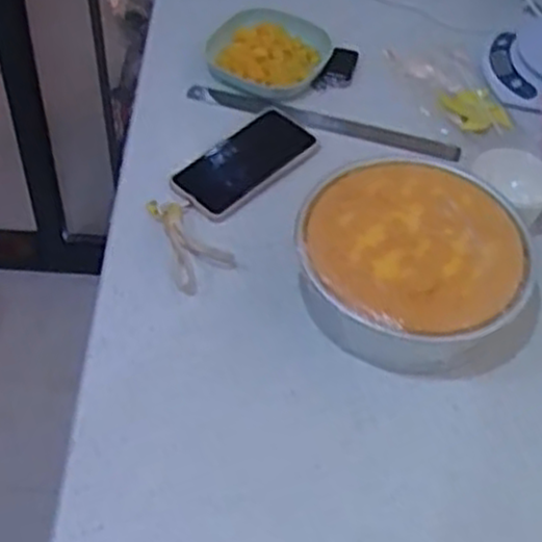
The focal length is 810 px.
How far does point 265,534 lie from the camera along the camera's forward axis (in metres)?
0.667

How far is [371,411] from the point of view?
73.5 cm

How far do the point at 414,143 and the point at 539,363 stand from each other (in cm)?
27.8

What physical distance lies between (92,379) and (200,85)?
38.9 centimetres

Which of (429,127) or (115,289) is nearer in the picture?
(115,289)

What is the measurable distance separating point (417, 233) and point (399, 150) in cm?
16.0

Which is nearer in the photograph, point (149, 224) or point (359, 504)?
point (359, 504)

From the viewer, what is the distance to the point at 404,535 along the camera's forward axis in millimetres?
670

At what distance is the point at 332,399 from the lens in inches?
29.21

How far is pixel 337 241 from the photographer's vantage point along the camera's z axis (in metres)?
0.747

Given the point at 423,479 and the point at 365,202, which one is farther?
the point at 365,202

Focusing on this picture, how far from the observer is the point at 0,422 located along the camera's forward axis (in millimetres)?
1588

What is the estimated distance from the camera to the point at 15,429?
158.4cm

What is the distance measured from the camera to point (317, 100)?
3.129 ft

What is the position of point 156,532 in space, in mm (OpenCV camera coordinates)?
(-93, 209, 662)

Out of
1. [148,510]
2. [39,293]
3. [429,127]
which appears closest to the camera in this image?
[148,510]

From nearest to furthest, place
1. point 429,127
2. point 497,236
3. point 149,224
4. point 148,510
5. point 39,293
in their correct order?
point 148,510, point 497,236, point 149,224, point 429,127, point 39,293

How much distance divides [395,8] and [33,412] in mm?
1053

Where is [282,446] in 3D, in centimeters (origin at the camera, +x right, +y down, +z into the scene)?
(0.9, 15.1, 71.5)

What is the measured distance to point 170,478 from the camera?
693 mm

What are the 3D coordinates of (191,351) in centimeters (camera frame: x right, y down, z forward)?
(-7.5, 7.5, 76.4)

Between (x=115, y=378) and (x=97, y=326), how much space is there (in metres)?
0.054

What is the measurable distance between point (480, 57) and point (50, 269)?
3.927 feet
